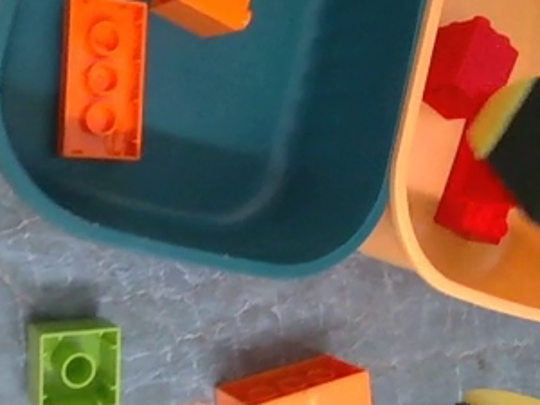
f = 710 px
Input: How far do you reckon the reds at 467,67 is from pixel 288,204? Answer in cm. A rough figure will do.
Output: About 11cm apart.
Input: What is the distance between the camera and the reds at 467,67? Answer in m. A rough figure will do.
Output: It's about 0.35m away.
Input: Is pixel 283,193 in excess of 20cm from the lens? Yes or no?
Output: yes
